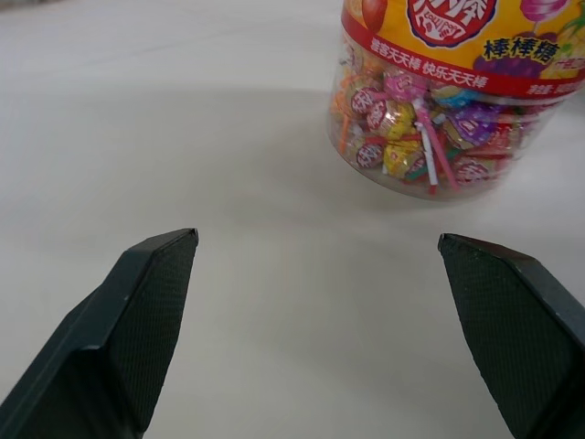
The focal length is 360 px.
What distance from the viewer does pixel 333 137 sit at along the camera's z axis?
248 millimetres

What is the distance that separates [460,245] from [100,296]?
0.082 meters

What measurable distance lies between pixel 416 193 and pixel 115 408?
20.2 centimetres

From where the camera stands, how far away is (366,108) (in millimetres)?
209

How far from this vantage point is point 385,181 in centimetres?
22.9

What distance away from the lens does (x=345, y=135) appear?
0.233 metres

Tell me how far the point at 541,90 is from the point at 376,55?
0.257 ft

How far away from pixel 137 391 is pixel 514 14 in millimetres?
178

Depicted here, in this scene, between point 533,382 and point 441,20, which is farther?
point 441,20

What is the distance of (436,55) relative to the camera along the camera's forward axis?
164mm

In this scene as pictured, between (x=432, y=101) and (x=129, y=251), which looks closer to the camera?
(x=129, y=251)

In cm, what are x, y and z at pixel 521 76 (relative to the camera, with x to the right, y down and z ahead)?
(10.2, -6.4, 15.8)

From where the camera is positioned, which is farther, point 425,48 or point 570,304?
point 425,48

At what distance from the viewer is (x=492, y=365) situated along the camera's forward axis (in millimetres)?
75

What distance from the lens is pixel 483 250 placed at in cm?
8.2

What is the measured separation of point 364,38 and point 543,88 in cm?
8.7

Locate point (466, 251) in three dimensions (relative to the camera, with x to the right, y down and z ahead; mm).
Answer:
(43, 8, 88)

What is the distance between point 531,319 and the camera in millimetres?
65

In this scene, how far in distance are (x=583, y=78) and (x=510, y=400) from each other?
16.6cm

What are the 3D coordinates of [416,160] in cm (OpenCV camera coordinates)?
(7.2, -3.5, 20.8)

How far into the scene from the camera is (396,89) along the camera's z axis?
0.620ft
